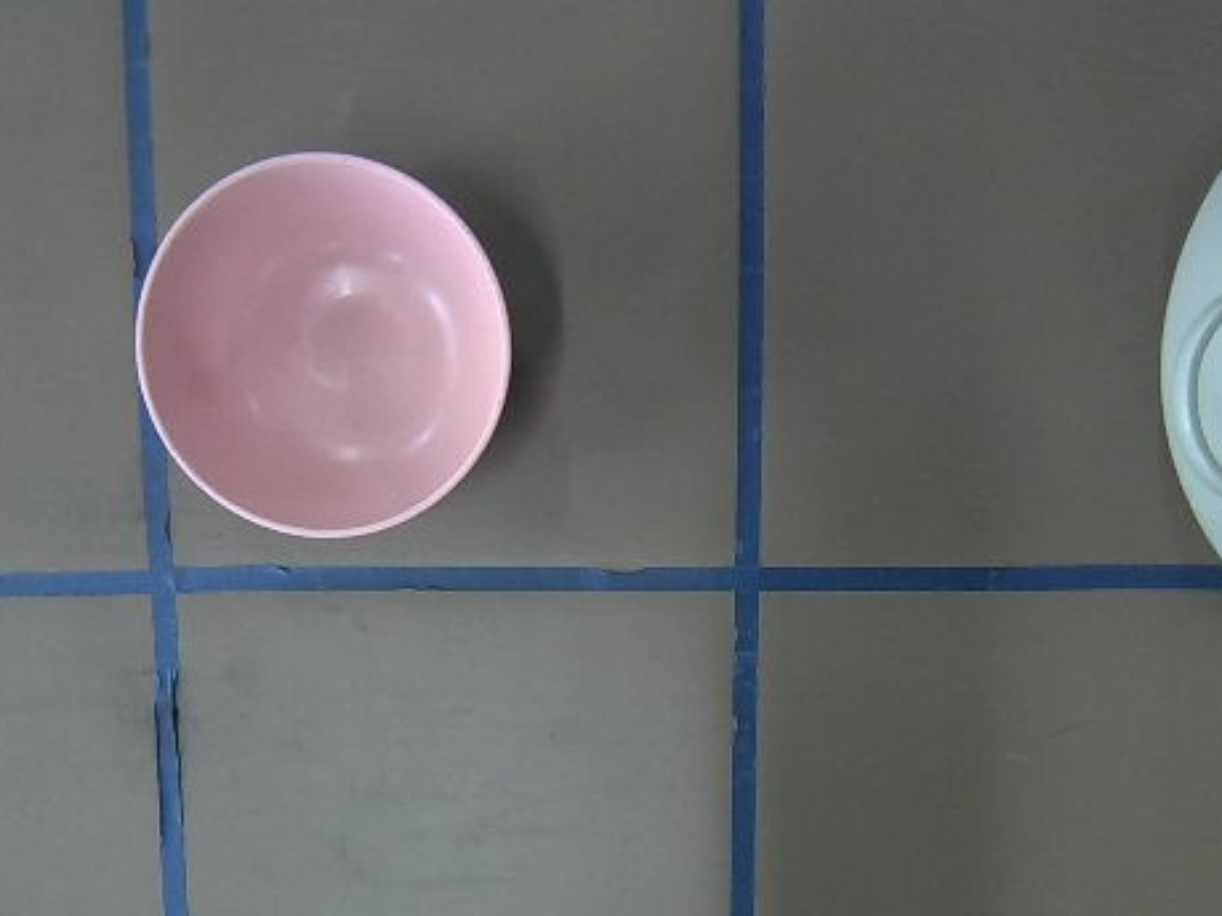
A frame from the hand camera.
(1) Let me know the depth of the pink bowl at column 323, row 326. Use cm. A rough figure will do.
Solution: ~48 cm
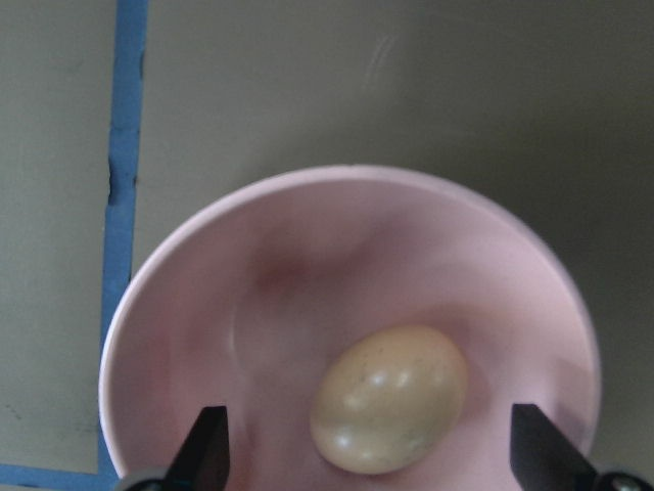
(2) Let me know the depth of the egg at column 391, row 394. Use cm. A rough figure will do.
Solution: ~15 cm
